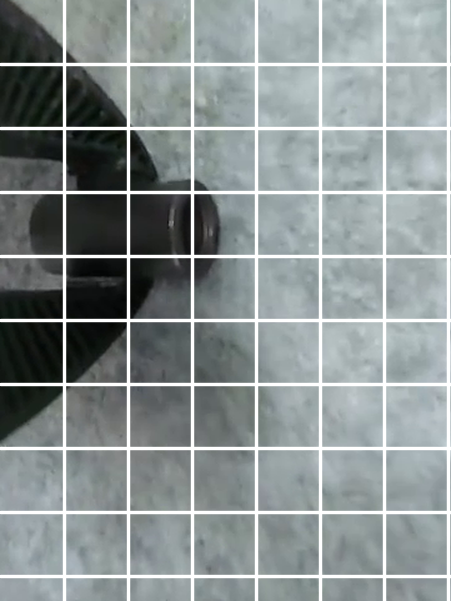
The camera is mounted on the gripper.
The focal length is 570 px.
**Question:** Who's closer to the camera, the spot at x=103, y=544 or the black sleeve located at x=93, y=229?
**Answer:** the black sleeve located at x=93, y=229

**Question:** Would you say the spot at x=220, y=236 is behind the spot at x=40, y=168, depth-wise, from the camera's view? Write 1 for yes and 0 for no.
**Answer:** 0

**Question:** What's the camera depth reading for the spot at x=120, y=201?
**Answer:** 0.109 metres

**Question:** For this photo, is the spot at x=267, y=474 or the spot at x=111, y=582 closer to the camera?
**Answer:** the spot at x=267, y=474

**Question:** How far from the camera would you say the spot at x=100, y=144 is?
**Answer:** 0.107 metres

